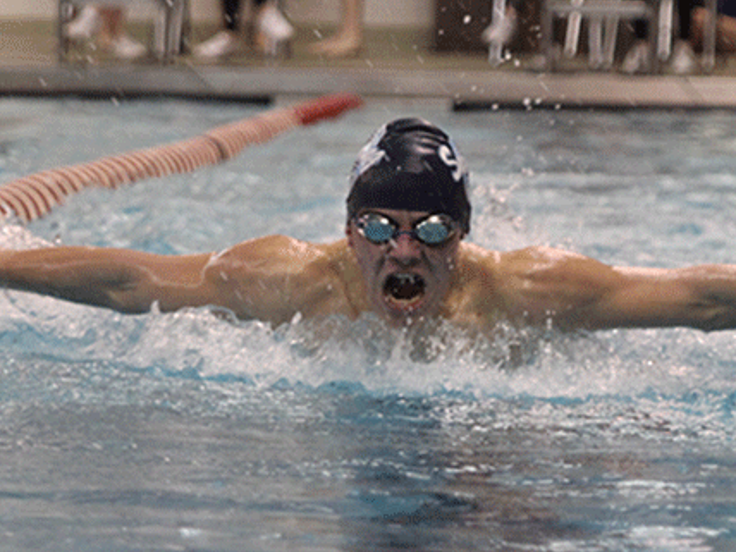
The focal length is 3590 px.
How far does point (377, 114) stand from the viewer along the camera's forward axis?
61.3 ft

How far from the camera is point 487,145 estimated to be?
1614 centimetres

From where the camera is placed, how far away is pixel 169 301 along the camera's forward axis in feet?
23.1

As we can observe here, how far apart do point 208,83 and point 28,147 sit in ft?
12.6

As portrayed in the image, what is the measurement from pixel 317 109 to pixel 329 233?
248 inches

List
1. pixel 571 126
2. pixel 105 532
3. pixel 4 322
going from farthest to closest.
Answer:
1. pixel 571 126
2. pixel 4 322
3. pixel 105 532

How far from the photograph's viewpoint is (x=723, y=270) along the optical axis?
6.50 m

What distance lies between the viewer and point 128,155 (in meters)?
13.8

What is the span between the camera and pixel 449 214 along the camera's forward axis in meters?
6.73

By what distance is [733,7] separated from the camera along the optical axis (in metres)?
24.1

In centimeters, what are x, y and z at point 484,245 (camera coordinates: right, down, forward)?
(34, -9, 1046)

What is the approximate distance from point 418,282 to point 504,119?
1151 cm

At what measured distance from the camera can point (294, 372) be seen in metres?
6.98

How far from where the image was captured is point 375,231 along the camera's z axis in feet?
21.8

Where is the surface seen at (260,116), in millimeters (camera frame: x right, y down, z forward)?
(-511, -760, 17074)

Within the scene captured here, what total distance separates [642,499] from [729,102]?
1321 centimetres

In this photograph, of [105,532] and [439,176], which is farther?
[439,176]

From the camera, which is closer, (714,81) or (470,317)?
(470,317)

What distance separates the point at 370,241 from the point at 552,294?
37 cm

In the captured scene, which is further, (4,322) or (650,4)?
(650,4)

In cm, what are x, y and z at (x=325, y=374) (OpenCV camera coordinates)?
(-8, 19, 694)

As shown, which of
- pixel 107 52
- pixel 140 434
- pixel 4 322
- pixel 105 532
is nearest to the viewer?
pixel 105 532

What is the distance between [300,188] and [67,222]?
79.1 inches
